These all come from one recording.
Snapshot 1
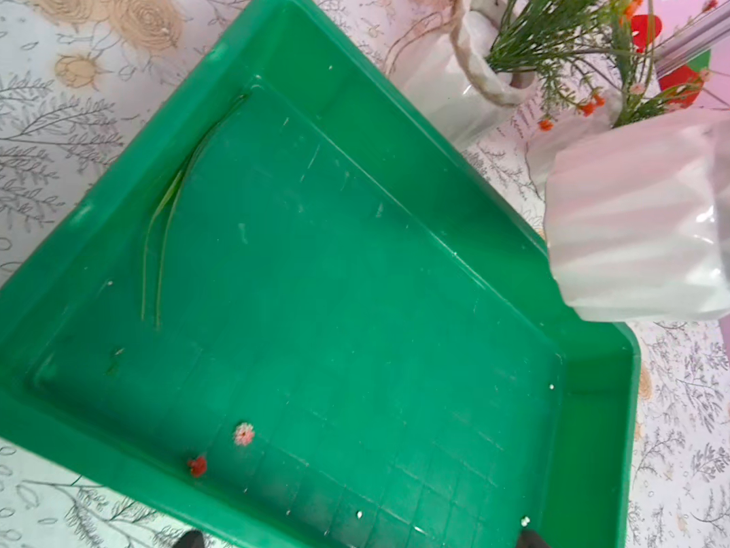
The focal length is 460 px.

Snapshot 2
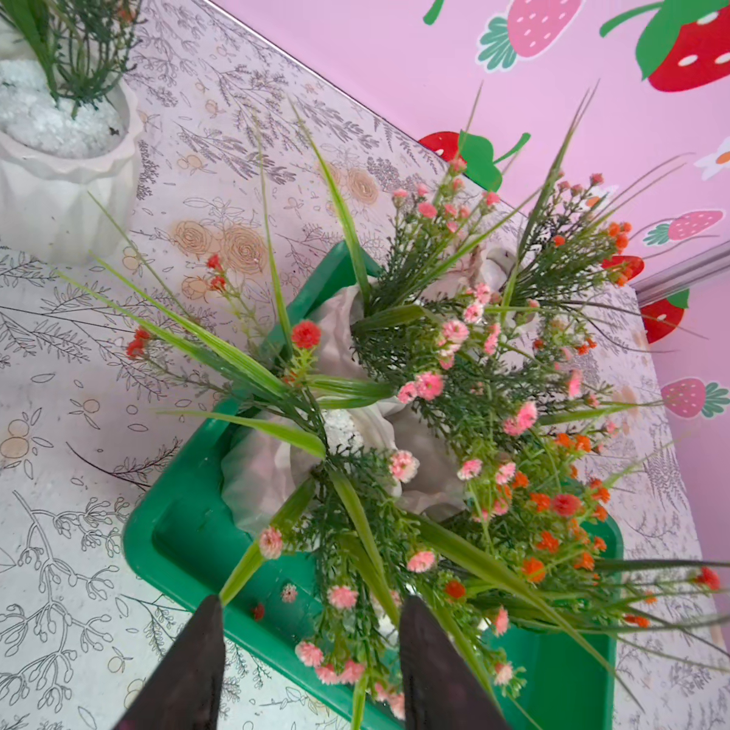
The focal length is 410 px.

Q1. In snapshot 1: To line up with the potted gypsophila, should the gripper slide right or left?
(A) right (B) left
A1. A

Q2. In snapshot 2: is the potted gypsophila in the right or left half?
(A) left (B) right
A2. A

